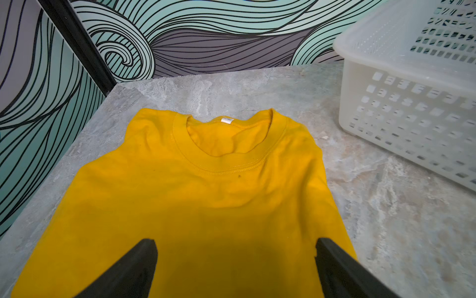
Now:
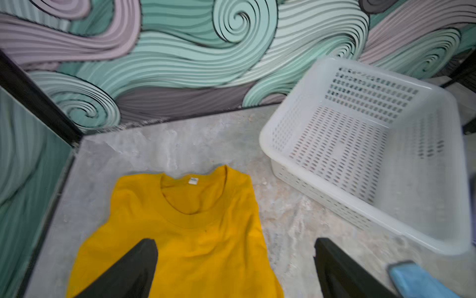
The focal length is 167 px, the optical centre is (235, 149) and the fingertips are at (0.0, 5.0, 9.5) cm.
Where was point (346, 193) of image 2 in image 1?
out of view
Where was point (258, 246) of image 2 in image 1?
[325, 203]
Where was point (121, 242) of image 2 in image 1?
[128, 174]
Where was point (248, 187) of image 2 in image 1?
[303, 131]
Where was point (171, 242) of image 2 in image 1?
[190, 185]
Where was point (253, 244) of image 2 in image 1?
[316, 199]
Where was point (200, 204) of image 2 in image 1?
[234, 146]
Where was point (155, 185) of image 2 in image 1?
[180, 123]
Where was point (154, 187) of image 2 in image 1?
[178, 125]
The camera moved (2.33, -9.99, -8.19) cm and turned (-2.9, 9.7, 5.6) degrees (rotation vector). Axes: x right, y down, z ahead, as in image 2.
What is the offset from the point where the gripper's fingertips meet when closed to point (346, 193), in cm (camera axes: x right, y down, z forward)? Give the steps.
Same point in image 1: out of view, so can't triangulate
Depth ~ 21.3 cm
Right of the camera ~ 14.2 cm
Down from the camera ~ 5.2 cm
Offset = (right, down, depth) - fingertips = (14.2, 5.2, 21.3) - (0.0, 5.0, 9.5) = (14.2, 0.2, 11.8) cm
Between the fingers? no
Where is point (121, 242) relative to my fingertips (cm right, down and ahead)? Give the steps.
Same point in image 1: (128, 174)
Lens distortion: small, but non-square pixels can throw off triangulation
Depth ~ 25.0 cm
Right of the camera ~ -17.2 cm
Down from the camera ~ 12.9 cm
Offset = (right, down, depth) - fingertips = (-17.2, 12.9, 25.0) - (0.0, 5.0, 9.5) = (-17.2, 7.9, 15.5) cm
Between the fingers? no
